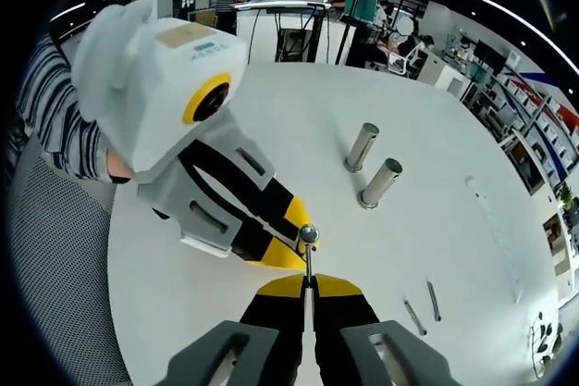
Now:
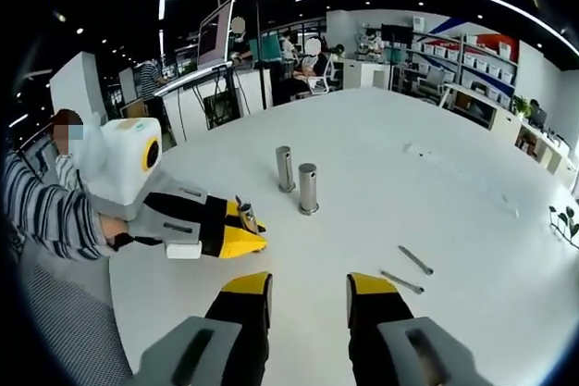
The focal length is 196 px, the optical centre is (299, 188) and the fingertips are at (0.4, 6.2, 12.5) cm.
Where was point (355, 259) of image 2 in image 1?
[388, 278]
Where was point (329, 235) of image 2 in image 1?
[377, 242]
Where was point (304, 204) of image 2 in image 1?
[366, 195]
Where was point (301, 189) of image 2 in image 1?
[373, 180]
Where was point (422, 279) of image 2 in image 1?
[430, 322]
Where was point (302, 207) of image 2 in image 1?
[362, 198]
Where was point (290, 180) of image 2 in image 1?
[361, 161]
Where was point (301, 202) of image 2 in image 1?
[364, 191]
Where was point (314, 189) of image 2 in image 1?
[386, 187]
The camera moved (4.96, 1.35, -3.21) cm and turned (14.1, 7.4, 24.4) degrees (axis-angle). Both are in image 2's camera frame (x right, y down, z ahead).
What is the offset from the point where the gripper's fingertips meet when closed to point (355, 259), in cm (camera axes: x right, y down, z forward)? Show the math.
Match in image 1: (388, 278)
Lens distortion: too large to triangulate
Estimated depth ~ 19.3 cm
Right of the camera ~ 6.0 cm
Down from the camera ~ 7.5 cm
From the fingertips = (right, down, depth) - fingertips = (6.0, 7.5, 19.3) - (0.4, 6.2, 12.5) = (5.6, 1.3, 6.8) cm
Between the fingers? no
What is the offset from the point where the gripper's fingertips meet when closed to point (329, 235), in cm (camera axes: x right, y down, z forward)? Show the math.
Match in image 1: (377, 242)
Lens distortion: too large to triangulate
Estimated depth ~ 22.0 cm
Right of the camera ~ 3.5 cm
Down from the camera ~ 5.4 cm
From the fingertips = (right, down, depth) - fingertips = (3.5, 5.4, 22.0) - (0.4, 6.2, 12.5) = (3.1, -0.8, 9.5) cm
Between the fingers? no
